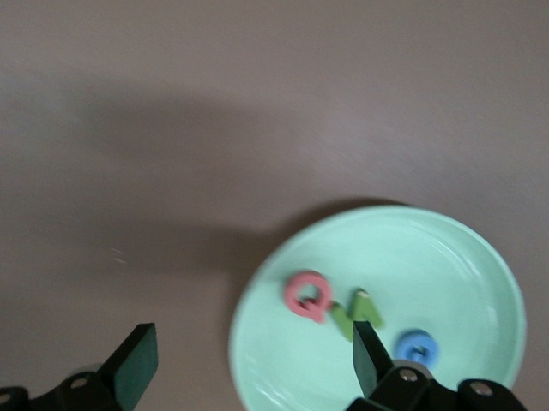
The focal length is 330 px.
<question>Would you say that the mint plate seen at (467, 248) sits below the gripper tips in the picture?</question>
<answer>No.</answer>
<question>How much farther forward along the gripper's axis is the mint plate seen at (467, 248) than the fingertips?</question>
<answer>The fingertips would draw level with the mint plate seen at (467, 248) after a forward move of 2.4 in.</answer>
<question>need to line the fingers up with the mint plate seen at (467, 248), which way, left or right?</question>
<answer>From the hand's current position, the mint plate seen at (467, 248) is to the right.</answer>
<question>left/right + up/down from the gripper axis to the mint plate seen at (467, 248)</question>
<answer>Aligning the claw with the mint plate seen at (467, 248) in the gripper frame takes 5.5 in to the right and 1.0 in up.</answer>
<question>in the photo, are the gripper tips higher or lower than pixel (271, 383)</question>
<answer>In the photo, the gripper tips appear higher than pixel (271, 383).</answer>
